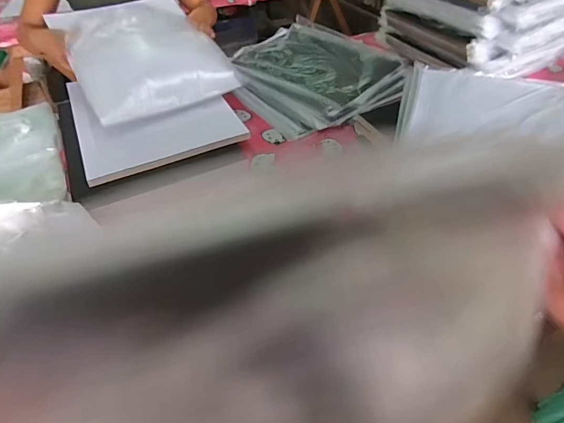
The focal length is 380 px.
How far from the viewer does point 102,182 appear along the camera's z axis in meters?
0.93

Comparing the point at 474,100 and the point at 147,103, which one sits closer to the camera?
the point at 474,100

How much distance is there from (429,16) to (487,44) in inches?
9.09

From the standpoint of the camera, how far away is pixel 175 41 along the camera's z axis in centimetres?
111.6

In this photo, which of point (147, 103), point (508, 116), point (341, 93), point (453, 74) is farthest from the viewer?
point (341, 93)

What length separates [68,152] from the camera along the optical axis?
102.3 centimetres

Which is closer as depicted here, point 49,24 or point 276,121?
point 276,121

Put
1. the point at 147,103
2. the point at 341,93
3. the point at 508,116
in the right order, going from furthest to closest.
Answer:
the point at 341,93, the point at 147,103, the point at 508,116

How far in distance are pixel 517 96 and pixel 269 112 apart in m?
0.68

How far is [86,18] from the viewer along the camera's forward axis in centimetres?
110.7

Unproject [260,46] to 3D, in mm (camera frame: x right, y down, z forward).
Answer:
(-76, -623, 1415)

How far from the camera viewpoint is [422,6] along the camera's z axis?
118.7 cm

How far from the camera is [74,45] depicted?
1.09 meters

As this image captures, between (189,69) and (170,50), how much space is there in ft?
0.29

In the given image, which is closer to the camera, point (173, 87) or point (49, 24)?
point (173, 87)

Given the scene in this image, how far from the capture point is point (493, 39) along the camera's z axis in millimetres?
1040

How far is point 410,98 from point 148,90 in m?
0.68

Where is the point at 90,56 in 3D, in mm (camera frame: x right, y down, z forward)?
(-504, -419, 1065)

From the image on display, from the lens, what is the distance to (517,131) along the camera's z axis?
2.431 feet

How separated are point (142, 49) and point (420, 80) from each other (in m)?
0.75

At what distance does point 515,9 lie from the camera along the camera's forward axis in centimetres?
95.7

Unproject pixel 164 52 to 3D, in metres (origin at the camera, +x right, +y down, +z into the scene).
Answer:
(-0.320, -0.444, 1.082)

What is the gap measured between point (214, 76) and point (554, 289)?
101.6 cm
